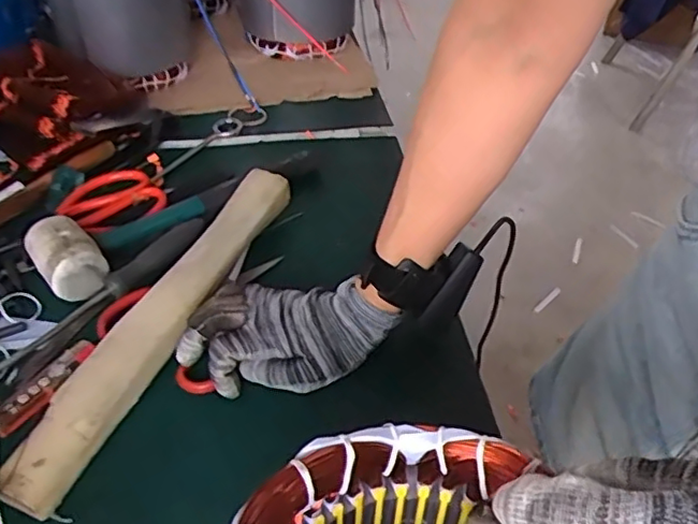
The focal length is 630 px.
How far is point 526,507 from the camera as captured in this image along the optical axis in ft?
0.617

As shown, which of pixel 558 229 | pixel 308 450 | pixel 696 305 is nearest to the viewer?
pixel 308 450

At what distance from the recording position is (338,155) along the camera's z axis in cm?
68.0

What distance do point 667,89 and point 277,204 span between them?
72.97 inches

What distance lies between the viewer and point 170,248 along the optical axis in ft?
1.824

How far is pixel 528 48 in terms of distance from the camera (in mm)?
338

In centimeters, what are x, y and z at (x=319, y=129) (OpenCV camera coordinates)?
(-3.4, -15.2, 72.5)

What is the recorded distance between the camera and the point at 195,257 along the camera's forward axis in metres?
0.518

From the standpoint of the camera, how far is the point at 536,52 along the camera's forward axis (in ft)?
1.108

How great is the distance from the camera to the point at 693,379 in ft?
1.164

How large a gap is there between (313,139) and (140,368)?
13.87 inches

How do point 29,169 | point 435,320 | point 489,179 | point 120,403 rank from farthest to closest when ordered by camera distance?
point 29,169, point 435,320, point 120,403, point 489,179

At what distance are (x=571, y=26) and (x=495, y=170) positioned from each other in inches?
3.69

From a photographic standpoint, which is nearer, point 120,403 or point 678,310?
point 678,310

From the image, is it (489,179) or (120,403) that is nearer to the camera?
(489,179)

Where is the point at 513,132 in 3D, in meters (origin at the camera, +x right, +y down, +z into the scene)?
(0.096, -0.076, 0.370)

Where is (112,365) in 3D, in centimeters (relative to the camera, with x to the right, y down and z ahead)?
(-16.3, 7.1, 43.5)

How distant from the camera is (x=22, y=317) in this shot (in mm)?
512

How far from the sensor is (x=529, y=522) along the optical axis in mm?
185

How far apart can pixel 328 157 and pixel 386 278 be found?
0.884ft

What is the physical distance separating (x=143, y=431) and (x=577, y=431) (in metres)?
0.328

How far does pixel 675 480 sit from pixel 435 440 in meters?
0.083

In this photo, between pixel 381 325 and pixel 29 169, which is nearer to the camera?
pixel 381 325
